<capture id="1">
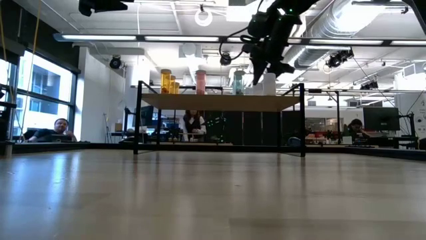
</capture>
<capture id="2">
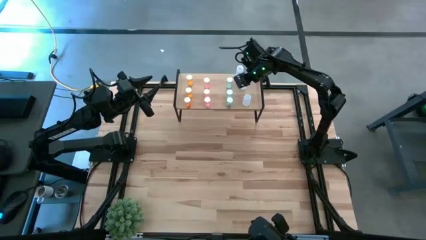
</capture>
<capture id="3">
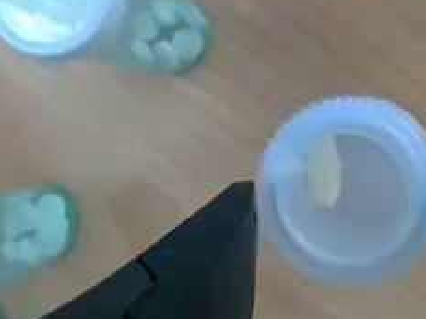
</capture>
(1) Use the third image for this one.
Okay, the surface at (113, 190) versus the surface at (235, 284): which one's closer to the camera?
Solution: the surface at (235, 284)
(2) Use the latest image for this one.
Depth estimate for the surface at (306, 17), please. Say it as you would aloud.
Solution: six inches
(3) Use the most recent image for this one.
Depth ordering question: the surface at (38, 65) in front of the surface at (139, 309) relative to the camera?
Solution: no
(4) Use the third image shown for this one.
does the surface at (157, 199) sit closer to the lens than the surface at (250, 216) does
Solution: no
